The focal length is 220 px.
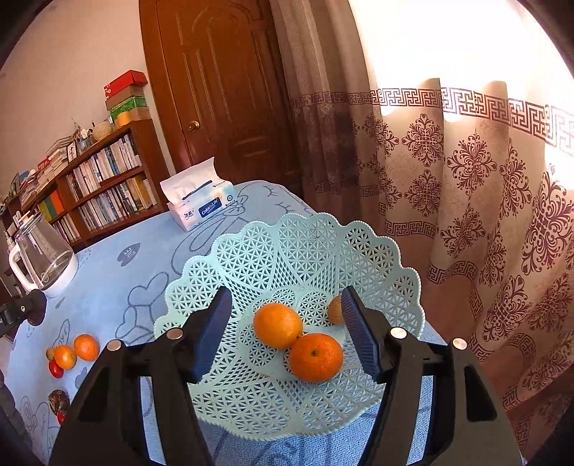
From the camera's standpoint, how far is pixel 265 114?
1152 mm

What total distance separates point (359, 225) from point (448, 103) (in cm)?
31.4

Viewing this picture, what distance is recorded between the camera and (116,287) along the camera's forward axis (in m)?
0.28

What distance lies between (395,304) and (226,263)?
174 millimetres

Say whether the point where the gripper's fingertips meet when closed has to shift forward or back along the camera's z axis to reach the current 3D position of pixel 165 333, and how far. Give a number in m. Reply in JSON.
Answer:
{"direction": "back", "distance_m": 0.057}

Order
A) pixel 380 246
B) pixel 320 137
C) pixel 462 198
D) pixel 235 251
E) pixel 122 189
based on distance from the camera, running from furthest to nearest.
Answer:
pixel 122 189 > pixel 320 137 > pixel 462 198 > pixel 235 251 > pixel 380 246

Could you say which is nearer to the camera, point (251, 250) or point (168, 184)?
point (251, 250)

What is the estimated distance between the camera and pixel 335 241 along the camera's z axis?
22.6 cm

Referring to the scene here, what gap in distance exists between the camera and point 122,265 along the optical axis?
0.34 m

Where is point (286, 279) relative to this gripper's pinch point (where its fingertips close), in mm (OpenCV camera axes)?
(1, 12, 110)

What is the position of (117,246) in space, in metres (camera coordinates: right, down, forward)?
(-0.392, 0.028, 0.411)

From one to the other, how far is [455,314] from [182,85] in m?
1.63

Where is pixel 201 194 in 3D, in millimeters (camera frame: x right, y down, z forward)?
(-160, -77, 398)

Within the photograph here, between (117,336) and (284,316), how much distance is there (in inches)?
9.12

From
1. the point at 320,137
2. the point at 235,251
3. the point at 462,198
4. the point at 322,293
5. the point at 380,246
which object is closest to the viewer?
the point at 380,246

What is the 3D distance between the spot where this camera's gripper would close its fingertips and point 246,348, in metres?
0.09

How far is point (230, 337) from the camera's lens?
0.635 feet

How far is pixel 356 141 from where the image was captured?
0.80 meters

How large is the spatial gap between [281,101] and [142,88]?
88.0cm

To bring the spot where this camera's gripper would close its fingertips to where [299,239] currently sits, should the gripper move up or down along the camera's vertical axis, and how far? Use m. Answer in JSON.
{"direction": "up", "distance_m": 0.031}

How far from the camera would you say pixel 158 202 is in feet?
3.65

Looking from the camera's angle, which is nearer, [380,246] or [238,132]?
[380,246]

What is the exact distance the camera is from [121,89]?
77.6 cm

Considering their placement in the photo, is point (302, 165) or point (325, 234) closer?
point (325, 234)

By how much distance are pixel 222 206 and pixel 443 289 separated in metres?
0.58

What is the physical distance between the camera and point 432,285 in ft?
1.50

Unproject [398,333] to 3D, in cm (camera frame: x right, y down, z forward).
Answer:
(4.4, 3.8, 7.1)
